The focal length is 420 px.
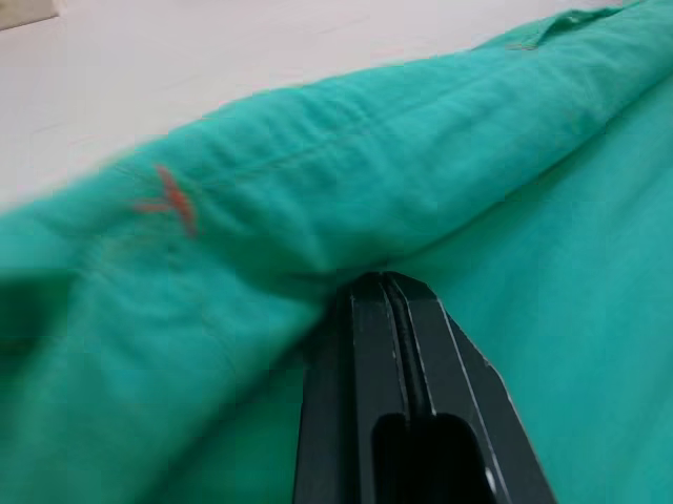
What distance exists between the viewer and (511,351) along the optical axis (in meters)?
0.09

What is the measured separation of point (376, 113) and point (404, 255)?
0.03 metres

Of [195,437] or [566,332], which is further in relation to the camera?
[566,332]

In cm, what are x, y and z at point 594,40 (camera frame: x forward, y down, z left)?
(12.5, -6.5, -7.9)

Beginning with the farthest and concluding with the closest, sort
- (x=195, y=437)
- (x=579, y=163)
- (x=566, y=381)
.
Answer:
1. (x=579, y=163)
2. (x=566, y=381)
3. (x=195, y=437)

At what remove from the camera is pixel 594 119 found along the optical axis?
114mm

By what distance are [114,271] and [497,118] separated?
86 millimetres

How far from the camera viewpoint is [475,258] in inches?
3.90

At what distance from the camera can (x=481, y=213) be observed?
0.10 meters

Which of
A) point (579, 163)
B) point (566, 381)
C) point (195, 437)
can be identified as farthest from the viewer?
point (579, 163)

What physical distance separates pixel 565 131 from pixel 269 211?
0.08m

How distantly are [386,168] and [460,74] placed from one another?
0.04 metres

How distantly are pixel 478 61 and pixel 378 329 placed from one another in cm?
7.9

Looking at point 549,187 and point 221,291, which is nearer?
point 221,291

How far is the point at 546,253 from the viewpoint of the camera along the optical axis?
0.337ft

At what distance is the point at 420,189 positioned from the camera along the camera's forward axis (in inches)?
3.30

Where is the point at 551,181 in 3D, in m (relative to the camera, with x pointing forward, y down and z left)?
(0.113, -0.019, -0.059)

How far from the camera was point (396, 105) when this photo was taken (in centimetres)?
8.9

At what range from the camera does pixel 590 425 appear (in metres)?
0.08

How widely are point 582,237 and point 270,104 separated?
0.09 m

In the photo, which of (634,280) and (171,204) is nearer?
(171,204)

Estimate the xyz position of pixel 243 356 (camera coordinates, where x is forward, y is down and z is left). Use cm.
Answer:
(6.6, 1.7, 1.5)

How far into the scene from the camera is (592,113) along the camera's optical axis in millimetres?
113
